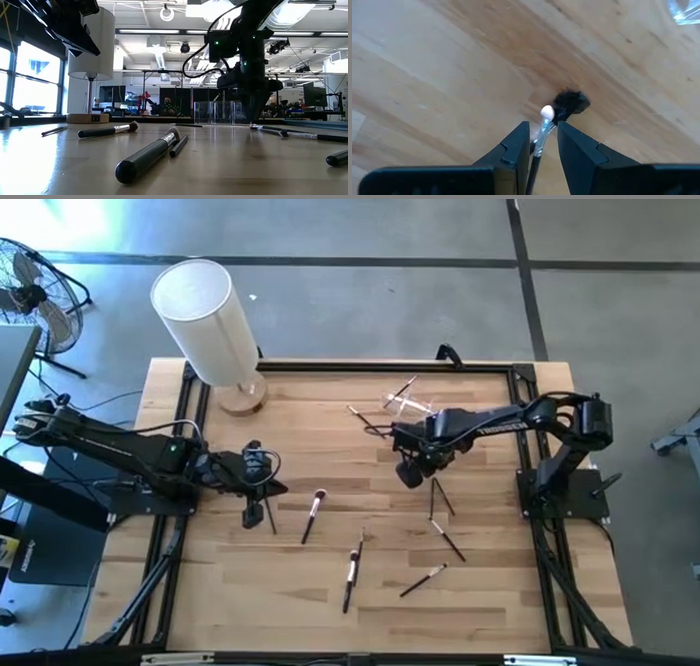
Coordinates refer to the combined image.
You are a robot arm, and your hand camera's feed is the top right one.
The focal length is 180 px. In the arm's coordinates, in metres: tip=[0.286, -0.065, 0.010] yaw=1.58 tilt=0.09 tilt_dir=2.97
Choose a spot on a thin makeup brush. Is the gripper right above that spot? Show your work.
Thin makeup brush: pixel (543, 124)
Where the gripper would land: (542, 114)
Offset right in the image ≈ 0.002 m
Offset up in the image ≈ -0.008 m
Image right, in the arm's axes = (cos(yaw), sin(yaw)) = (cos(1.58), sin(1.58)) = (-0.009, 1.000)
Image up, in the arm's axes = (-sin(yaw), cos(yaw)) = (-1.000, -0.009)
Move = offset right × image right + offset up × image up = 0.002 × (-0.009, 1.000) + (-0.008) × (-1.000, -0.009) = (0.008, 0.002) m
Goal = tip + move = (0.286, -0.065) + (0.008, 0.002) = (0.294, -0.063) m
Distance to move = √(0.008² + 0.002²) = 0.008 m
Lined up (within 0.02 m)? 0.008 < 0.02, so yes
